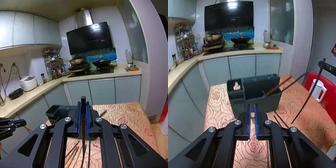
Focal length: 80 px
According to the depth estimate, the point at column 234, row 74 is 115 cm from the camera.
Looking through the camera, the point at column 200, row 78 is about 103 cm away.
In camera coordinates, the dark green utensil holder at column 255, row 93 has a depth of 33 cm.
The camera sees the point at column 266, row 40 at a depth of 138 cm.
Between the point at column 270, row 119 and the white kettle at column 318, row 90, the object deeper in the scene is the white kettle at column 318, row 90.
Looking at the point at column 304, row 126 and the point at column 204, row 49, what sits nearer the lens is the point at column 304, row 126.
